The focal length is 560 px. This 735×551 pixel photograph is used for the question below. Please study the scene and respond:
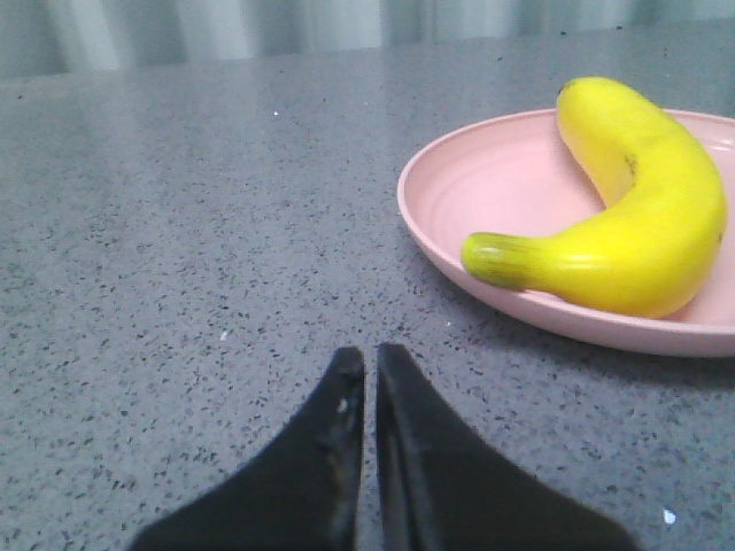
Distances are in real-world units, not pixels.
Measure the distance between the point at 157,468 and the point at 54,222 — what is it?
0.198 metres

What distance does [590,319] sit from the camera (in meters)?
0.177

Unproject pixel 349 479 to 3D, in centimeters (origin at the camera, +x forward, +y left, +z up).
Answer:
(6.7, 0.2, -2.7)

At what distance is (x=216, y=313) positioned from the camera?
233 mm

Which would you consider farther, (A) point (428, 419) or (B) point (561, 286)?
(B) point (561, 286)

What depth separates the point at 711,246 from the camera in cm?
19.4

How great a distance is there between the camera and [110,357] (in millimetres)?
214

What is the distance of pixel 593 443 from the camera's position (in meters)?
0.170

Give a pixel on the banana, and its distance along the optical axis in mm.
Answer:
[637,218], 197 mm

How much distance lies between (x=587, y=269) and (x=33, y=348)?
20.6cm

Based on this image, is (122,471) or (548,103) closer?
(122,471)

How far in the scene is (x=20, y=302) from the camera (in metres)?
0.249

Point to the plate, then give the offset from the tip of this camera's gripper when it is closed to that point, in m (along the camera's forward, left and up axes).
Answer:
(482, 194), offset (0.184, -0.061, 0.064)

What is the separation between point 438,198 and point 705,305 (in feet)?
0.413

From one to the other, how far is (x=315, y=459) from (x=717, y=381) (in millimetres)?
171

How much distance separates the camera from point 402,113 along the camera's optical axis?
44.5 centimetres

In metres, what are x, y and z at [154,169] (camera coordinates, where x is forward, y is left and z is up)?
(0.371, 0.139, 0.054)

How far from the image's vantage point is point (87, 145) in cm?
41.7

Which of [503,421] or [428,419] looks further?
[503,421]
